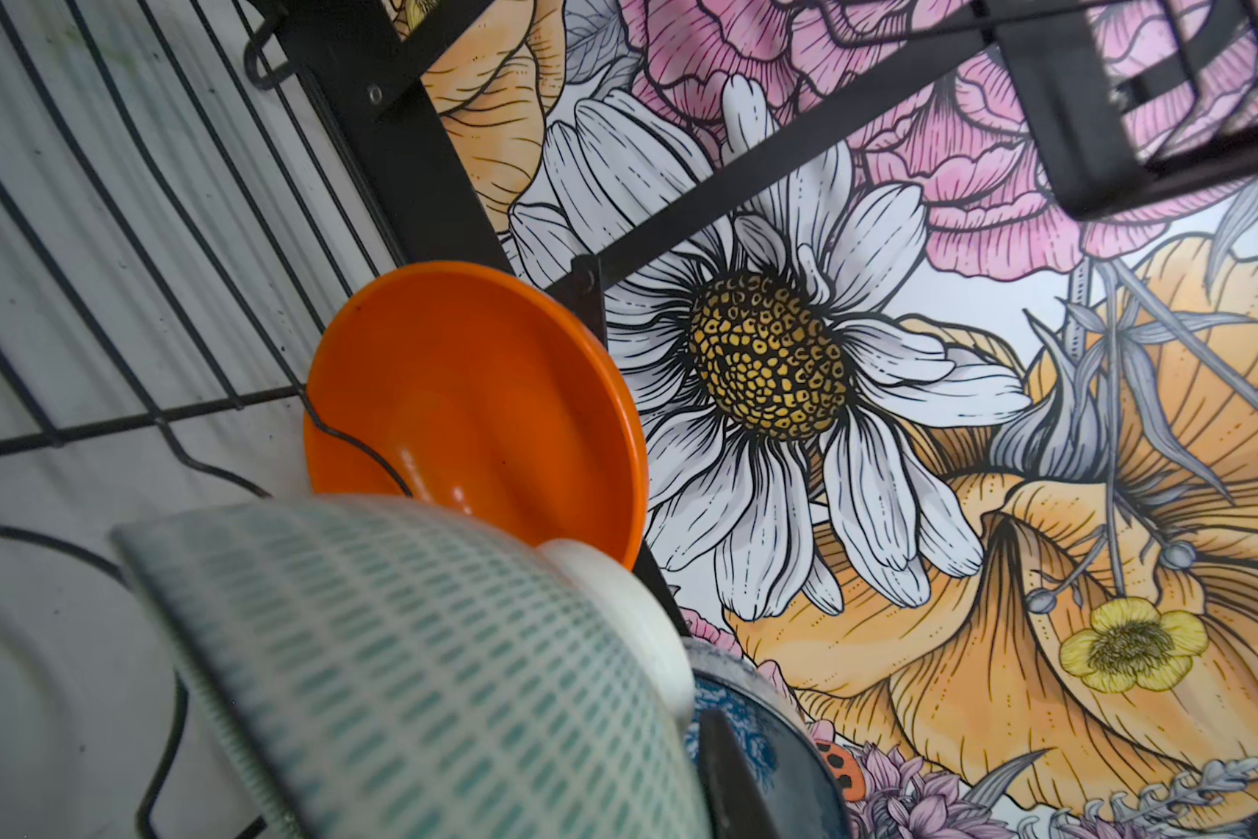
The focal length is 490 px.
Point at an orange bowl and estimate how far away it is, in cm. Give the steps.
Position in the image: (458, 370)
Opposite edges: (327, 330), (647, 463)
Apparent size = sqrt((647 - 327)^2 + (463 - 330)^2) = 347 px
True size: about 10.1 cm
Distance from the camera = focal length * true size / apparent size = 490 * 10.1 / 347 = 14.3 cm
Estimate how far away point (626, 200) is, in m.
0.291
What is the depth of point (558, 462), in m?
0.157
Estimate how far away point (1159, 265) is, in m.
0.227
